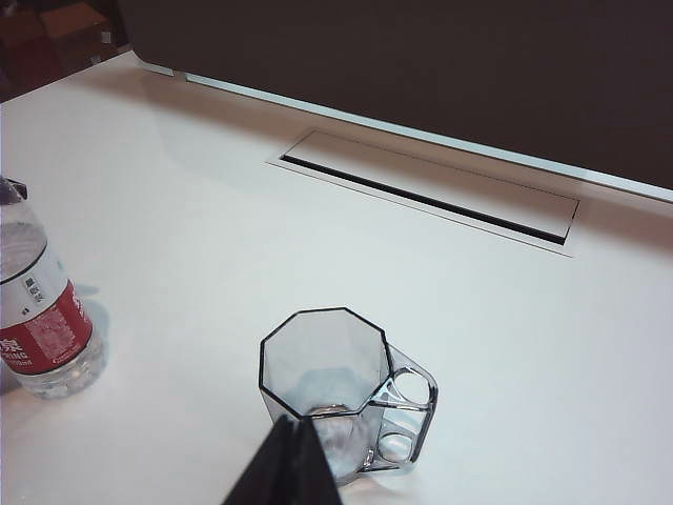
The depth of the spot at 433,461 is 33.9 centimeters.
Comparing how far the spot at 404,467 and the spot at 493,365 are from the camera, the nearer is the spot at 404,467.
Taking depth into account, the spot at 16,463 and the spot at 5,488 are 1.8 centimeters apart.
Relative to the spot at 5,488, the spot at 319,215 is further back by 23.6 centimeters.
